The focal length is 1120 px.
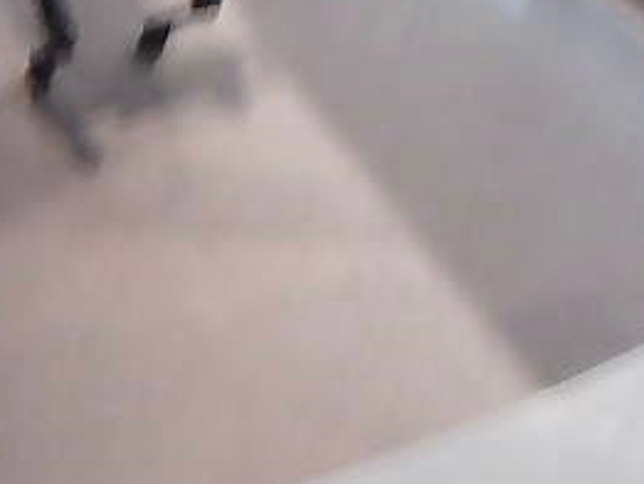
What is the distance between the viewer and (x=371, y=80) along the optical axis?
78.62 inches

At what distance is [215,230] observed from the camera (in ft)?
5.634

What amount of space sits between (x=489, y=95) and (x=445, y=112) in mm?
94

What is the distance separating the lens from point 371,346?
1562 mm

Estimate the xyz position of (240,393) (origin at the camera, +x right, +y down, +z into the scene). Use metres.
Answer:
(-0.110, 0.205, 1.494)

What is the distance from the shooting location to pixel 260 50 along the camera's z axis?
6.713 feet

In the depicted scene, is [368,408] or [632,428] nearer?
[632,428]

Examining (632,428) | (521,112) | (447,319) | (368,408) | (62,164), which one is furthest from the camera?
(521,112)

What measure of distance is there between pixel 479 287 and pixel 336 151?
0.361m

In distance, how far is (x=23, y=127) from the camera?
187.1 cm

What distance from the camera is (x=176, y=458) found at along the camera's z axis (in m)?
1.417

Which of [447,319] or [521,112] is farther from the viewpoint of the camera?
[521,112]

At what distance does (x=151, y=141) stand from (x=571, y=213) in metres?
0.683

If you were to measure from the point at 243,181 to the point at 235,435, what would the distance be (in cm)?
49.8

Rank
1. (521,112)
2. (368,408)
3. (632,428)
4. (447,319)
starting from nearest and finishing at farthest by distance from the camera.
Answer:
(632,428) → (368,408) → (447,319) → (521,112)

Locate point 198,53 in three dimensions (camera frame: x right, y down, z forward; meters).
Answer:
(-0.222, -0.336, 2.034)

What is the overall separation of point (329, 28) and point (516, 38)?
340 mm

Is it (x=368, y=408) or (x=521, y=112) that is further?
(x=521, y=112)

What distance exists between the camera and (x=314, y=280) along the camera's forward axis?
1648mm

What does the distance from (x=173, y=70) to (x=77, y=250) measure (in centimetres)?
46.1

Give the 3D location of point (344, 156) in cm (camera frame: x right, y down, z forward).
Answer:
(3.6, -13.8, 184.8)

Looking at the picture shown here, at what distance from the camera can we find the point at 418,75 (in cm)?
201.3

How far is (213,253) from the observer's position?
1.682 meters
